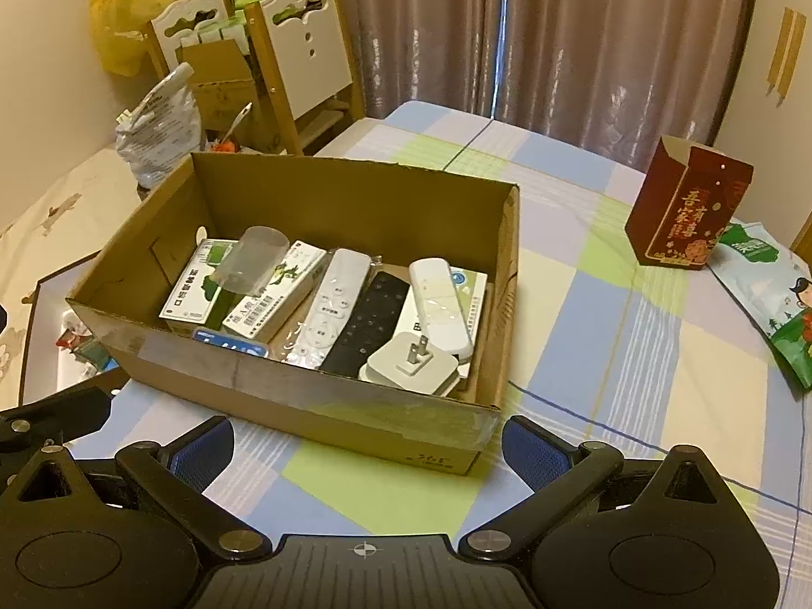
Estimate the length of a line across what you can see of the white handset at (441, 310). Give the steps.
Real span ≈ 3.8 cm
Edges: (419, 317), (459, 305)
Span in pixels = √((459 - 419)² + (317 - 305)²) = 42 px
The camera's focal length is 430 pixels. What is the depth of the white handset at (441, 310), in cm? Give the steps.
Depth = focal length · real span / span in pixels = 430 · 3.8 / 42 = 38.9 cm
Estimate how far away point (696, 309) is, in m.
0.389
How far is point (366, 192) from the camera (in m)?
0.387
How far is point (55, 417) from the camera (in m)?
0.118
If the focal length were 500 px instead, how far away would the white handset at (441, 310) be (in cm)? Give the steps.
Depth = focal length · real span / span in pixels = 500 · 3.8 / 42 = 45.2 cm
